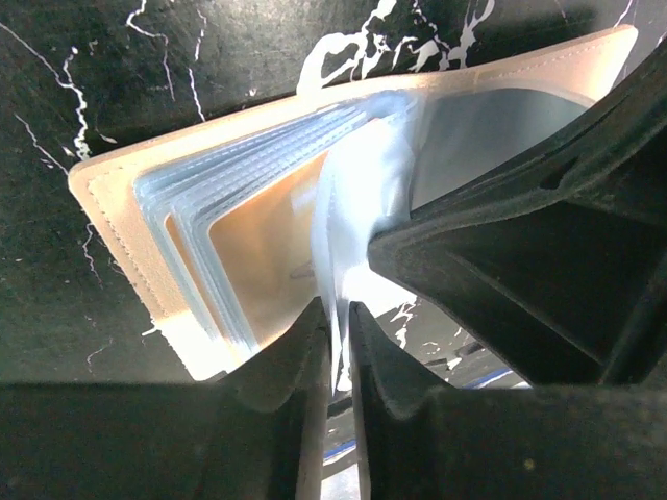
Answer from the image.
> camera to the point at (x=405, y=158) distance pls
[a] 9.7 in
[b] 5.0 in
[b]
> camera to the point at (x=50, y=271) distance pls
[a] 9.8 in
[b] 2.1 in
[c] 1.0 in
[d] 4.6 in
[d]
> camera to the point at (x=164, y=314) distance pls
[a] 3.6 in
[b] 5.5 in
[b]
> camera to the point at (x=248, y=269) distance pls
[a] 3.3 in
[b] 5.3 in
[b]
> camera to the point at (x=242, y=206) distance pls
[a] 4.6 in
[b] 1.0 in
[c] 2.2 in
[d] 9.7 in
[a]
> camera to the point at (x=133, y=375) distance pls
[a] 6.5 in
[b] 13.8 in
[a]
